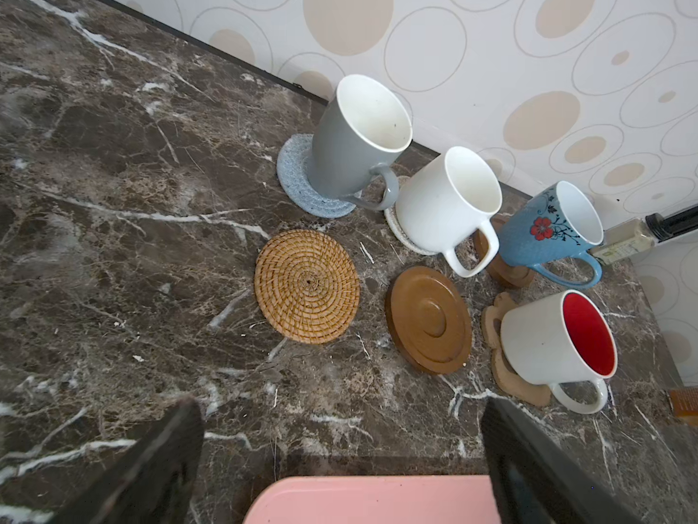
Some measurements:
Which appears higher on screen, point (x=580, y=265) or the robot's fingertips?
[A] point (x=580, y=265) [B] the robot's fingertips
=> [A] point (x=580, y=265)
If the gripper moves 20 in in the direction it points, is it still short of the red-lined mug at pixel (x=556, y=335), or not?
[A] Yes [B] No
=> [B] No
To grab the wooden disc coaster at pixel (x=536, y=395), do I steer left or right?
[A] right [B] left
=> [A] right
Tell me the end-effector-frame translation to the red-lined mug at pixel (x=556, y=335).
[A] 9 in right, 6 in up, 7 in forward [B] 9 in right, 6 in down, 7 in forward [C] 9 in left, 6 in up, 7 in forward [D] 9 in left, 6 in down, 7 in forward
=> [B] 9 in right, 6 in down, 7 in forward
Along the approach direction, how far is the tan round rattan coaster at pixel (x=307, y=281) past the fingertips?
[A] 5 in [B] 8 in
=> [B] 8 in
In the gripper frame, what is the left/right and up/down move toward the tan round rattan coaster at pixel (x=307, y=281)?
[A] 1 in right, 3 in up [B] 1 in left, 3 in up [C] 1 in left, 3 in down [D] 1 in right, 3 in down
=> [C] 1 in left, 3 in down
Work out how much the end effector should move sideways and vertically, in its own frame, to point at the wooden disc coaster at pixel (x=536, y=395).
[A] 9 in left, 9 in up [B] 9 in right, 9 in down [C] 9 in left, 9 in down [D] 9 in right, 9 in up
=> [B] 9 in right, 9 in down
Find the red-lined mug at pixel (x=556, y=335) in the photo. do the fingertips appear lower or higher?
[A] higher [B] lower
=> [B] lower
